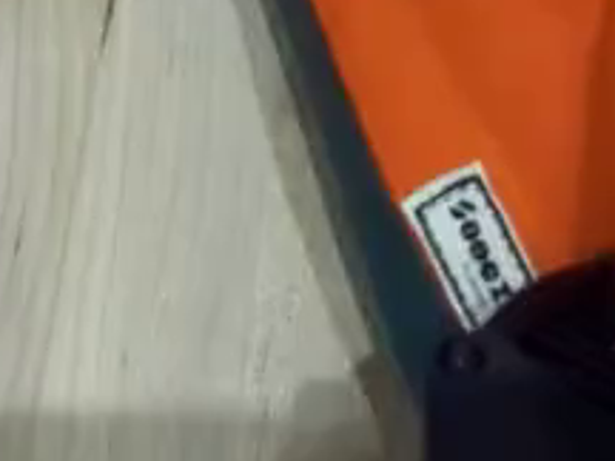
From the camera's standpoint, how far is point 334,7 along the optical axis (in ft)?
0.719

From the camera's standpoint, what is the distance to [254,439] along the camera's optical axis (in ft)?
0.818

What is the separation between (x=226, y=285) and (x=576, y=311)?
0.112 metres

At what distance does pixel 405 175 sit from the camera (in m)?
0.211

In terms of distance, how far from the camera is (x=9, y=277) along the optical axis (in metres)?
0.254

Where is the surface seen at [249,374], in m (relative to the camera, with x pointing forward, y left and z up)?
(0.253, 0.014, -0.035)

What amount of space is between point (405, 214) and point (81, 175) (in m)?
0.093

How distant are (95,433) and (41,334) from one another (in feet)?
0.088

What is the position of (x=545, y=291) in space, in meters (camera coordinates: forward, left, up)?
(0.172, -0.040, -0.010)

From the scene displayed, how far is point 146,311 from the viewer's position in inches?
10.04

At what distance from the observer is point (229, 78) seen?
27.5 cm

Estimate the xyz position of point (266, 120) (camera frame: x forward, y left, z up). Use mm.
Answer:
(273, 10, 29)

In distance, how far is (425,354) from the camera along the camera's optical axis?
21.5 centimetres

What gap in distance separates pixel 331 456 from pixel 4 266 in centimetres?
9.0

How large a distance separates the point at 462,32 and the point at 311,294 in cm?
8.6

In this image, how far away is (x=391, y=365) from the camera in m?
0.258

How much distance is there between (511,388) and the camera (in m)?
0.155
